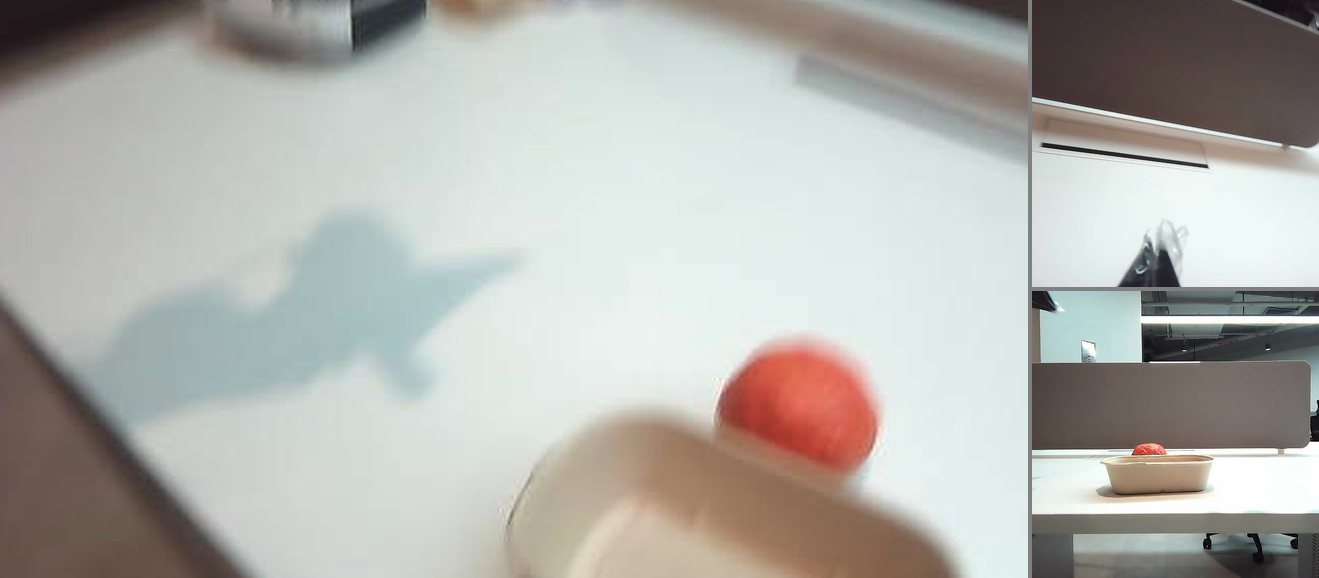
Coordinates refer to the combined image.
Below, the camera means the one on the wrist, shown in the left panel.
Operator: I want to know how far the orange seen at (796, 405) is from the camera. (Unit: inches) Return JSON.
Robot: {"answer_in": 16.5}
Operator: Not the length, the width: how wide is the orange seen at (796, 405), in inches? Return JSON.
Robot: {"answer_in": 2.7}
